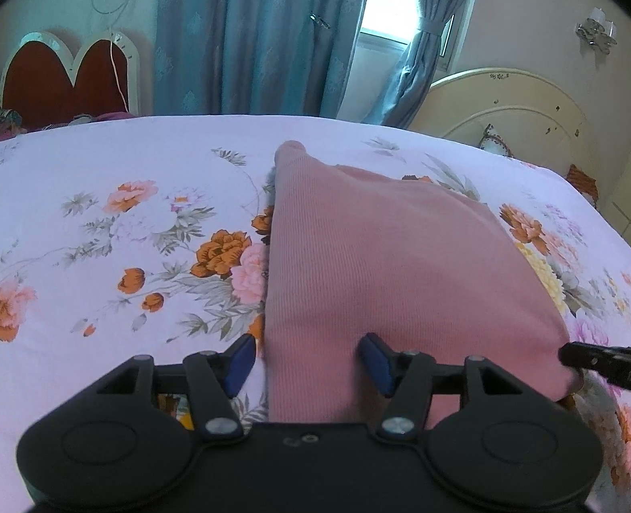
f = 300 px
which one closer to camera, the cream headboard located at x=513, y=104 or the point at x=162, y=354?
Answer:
point at x=162, y=354
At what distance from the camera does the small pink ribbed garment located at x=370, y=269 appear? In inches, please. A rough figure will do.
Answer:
7
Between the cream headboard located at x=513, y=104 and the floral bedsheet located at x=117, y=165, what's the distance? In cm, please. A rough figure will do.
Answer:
171
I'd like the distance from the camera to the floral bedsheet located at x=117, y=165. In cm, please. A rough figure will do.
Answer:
30
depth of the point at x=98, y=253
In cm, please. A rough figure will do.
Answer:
20
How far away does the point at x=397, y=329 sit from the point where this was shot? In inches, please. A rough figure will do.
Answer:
6
